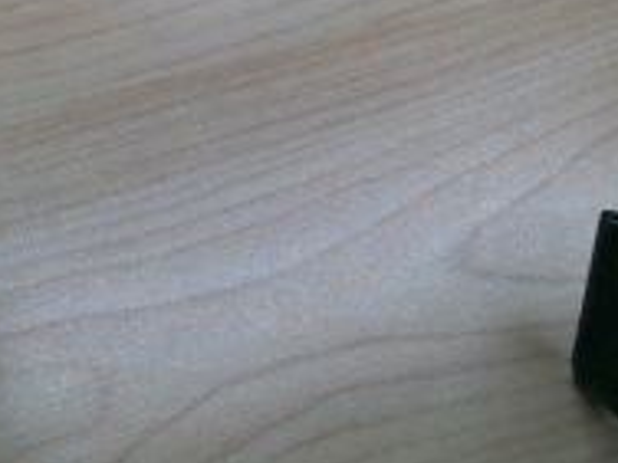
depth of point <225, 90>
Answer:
11.7 centimeters
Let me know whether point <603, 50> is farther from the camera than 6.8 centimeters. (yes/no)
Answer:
yes
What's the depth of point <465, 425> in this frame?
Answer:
10.1 centimeters
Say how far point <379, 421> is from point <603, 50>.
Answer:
7.7 centimeters
